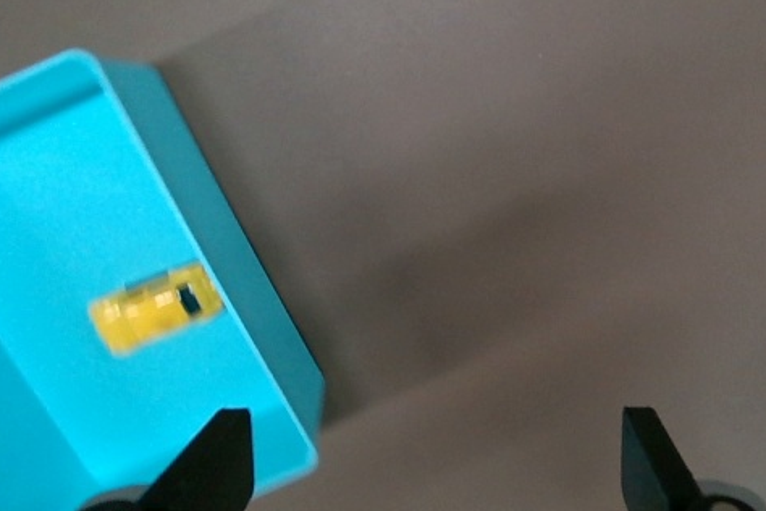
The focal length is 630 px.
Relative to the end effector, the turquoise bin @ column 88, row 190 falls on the left.
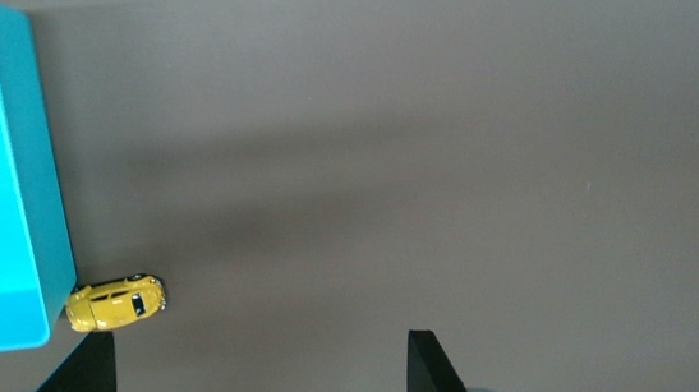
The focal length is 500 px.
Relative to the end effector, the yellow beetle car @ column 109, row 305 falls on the left.
